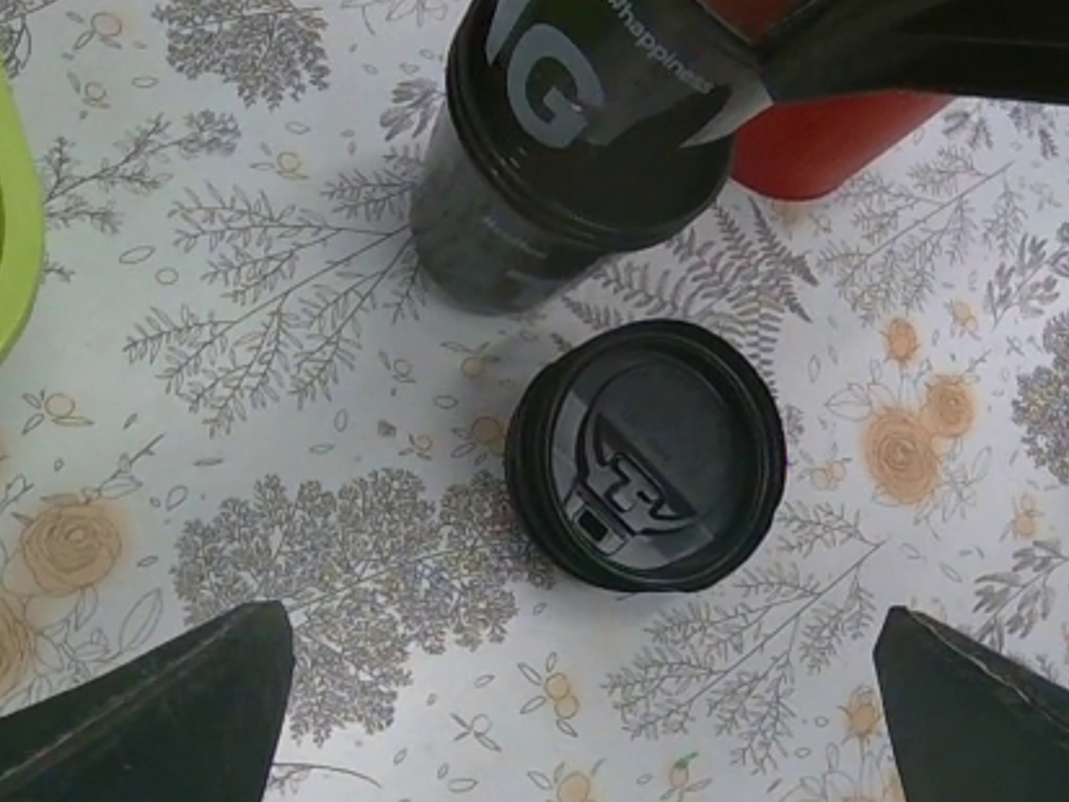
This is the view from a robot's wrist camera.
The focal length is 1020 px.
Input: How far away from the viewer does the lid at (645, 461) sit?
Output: The lid at (645, 461) appears at a camera distance of 35.4 centimeters.
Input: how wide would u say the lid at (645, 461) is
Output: Side to side, the width of the lid at (645, 461) is about 9.9 centimeters.
